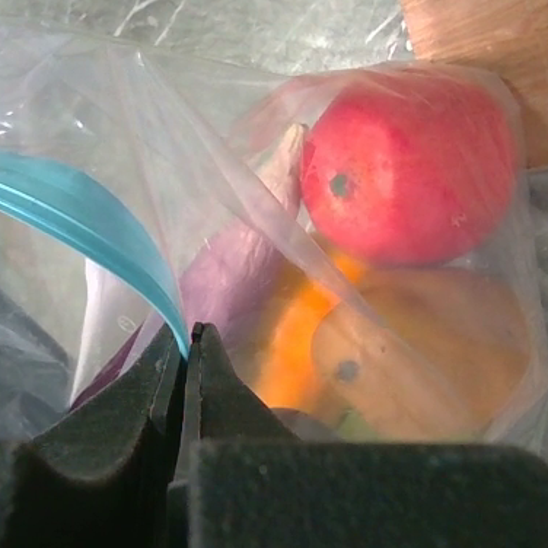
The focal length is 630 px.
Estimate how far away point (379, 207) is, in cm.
22.2
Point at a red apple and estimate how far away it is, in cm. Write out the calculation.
Pixel: (410, 153)
Edges: (302, 166), (519, 166)
Size in the image = 519 - 302 = 217 px
Physical size ~ 8.0 cm
Depth = focal length * physical size / size in the image = 630 * 8.0 / 217 = 23.2 cm
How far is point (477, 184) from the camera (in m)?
0.23
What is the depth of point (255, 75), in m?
0.33
